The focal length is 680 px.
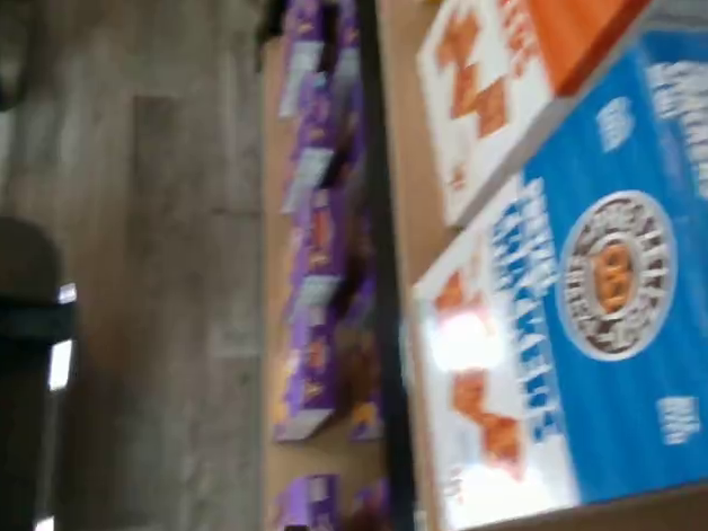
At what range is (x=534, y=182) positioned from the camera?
0.935 ft

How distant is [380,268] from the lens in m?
0.469

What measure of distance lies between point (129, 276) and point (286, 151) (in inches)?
13.49

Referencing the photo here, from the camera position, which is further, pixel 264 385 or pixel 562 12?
pixel 264 385

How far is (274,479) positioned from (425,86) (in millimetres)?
678

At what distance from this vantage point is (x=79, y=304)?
1.098 metres

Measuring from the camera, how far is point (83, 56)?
51.47 inches

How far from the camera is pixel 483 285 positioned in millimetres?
322

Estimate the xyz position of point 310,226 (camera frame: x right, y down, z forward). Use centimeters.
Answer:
(-6.0, -5.4, 93.8)

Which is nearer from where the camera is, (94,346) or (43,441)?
(43,441)

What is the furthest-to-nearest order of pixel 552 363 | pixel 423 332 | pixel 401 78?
pixel 401 78 → pixel 423 332 → pixel 552 363

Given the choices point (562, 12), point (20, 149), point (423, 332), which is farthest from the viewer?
point (20, 149)

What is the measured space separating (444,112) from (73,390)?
81.3 centimetres

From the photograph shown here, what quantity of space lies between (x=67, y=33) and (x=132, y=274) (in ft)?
1.716

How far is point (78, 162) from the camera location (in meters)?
1.207

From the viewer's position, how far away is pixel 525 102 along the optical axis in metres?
0.351

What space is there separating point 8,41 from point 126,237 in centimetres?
44.5

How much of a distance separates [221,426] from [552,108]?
0.860 meters

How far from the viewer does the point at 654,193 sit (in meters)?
0.218

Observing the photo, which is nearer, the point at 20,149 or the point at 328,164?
the point at 328,164

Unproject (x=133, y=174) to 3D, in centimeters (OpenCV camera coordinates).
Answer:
(-39.1, -16.2, 122.3)

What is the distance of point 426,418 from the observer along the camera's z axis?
38.2 cm

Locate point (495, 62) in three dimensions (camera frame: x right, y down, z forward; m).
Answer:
(0.080, -0.114, 0.385)
